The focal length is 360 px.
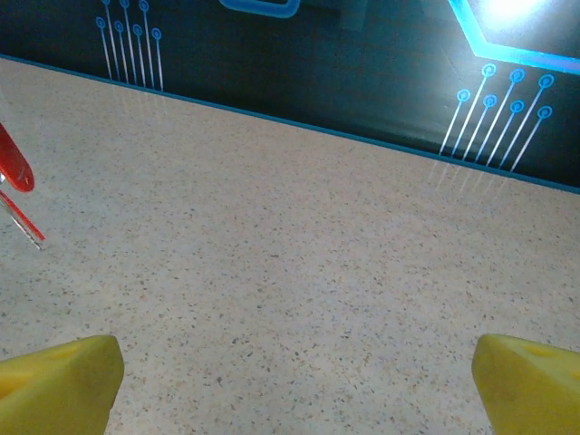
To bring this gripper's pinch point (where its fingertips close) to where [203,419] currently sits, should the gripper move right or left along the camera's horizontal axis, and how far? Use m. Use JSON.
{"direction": "left", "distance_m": 0.057}

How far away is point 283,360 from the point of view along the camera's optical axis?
261mm

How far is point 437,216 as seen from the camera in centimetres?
42.0

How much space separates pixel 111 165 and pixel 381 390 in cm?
38.5

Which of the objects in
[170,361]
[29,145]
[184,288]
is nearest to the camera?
[170,361]

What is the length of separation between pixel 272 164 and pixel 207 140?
0.346ft

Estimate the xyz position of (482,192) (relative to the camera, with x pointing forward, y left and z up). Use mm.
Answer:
(473, -257, 38)

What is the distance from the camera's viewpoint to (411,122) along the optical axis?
21.78 inches

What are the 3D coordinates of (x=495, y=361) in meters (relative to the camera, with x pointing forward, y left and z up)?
(0.084, -0.049, -0.034)

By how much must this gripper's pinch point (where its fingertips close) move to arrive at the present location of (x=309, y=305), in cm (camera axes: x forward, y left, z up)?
(20.8, -1.4, -3.7)

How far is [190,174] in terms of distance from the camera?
1.422 feet

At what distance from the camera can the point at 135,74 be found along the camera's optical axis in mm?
648

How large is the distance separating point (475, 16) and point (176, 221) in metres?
0.451

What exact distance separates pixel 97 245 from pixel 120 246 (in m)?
0.022

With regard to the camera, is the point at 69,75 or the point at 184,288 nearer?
the point at 184,288

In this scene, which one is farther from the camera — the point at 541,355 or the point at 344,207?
the point at 344,207

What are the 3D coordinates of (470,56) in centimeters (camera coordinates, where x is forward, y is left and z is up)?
(47.8, -24.4, 22.4)

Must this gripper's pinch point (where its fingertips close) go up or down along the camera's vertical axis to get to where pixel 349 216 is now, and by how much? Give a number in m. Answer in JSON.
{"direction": "up", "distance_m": 0.040}

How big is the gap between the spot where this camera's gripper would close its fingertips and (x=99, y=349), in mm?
49

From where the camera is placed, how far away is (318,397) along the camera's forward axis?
0.243 metres

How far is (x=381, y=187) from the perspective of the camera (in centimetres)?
45.7

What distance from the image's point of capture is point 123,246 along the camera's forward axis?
1.085ft

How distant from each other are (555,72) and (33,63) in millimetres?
874

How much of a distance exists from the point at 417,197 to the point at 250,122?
0.919ft

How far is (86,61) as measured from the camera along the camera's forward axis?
664 millimetres

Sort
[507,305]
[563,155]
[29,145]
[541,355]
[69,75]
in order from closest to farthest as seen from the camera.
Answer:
[541,355]
[507,305]
[29,145]
[563,155]
[69,75]

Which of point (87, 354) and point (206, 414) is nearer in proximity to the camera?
point (87, 354)
